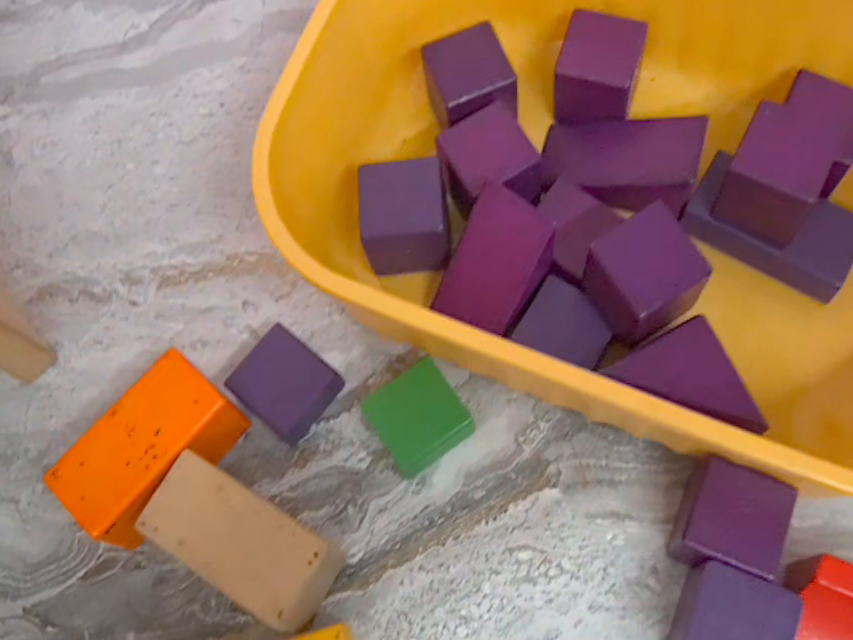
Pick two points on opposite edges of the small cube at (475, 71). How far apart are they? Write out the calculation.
Actual span ≈ 3.2 cm
Opposite edges: (426, 82), (510, 65)
Span in pixels = √((510 − 426)² + (82 − 65)²) = 86 px
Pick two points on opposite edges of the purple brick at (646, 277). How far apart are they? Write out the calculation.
Actual span ≈ 3.4 cm
Opposite edges: (612, 229), (676, 318)
Span in pixels = √((676 − 612)² + (318 − 229)²) = 110 px
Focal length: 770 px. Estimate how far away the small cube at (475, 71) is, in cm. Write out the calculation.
Depth = focal length × actual span / span in pixels = 770 × 3.2 / 86 = 28.7 cm
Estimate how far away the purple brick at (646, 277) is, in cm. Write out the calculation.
Depth = focal length × actual span / span in pixels = 770 × 3.4 / 110 = 23.8 cm
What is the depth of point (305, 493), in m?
0.279
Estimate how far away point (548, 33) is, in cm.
31.8
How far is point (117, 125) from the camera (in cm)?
33.1
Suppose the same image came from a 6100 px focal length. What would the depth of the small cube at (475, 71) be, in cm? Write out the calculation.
Depth = focal length × actual span / span in pixels = 6100 × 3.2 / 86 = 227.0 cm
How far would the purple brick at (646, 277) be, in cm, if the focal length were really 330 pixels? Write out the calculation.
Depth = focal length × actual span / span in pixels = 330 × 3.4 / 110 = 10.2 cm
